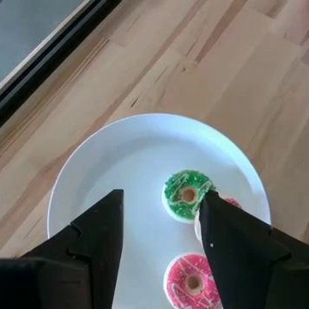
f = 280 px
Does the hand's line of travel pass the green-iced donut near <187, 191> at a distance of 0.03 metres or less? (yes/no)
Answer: No
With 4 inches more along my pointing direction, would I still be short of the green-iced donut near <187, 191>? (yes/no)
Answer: Yes
